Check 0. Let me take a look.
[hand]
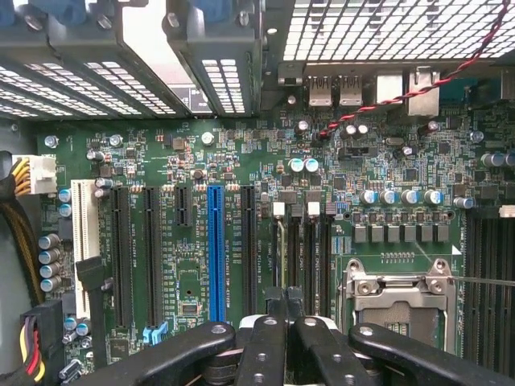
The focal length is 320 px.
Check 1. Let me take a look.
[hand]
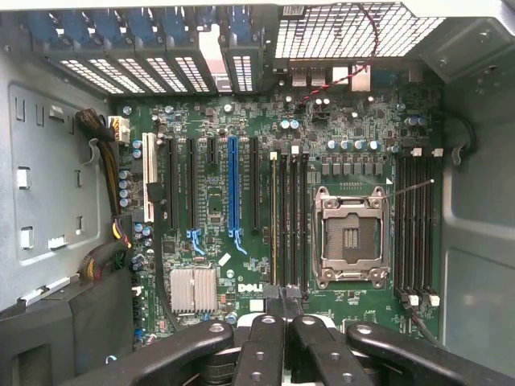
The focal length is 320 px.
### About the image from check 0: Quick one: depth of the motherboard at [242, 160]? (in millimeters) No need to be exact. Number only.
203

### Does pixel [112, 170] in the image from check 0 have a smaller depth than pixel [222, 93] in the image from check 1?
yep

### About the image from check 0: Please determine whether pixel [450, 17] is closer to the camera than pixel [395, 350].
nope

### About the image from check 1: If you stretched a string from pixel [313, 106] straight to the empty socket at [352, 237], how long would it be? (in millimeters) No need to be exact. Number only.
136

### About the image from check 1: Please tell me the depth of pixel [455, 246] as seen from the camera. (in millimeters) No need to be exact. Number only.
299

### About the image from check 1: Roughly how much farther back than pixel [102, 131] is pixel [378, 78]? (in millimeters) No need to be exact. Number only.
52

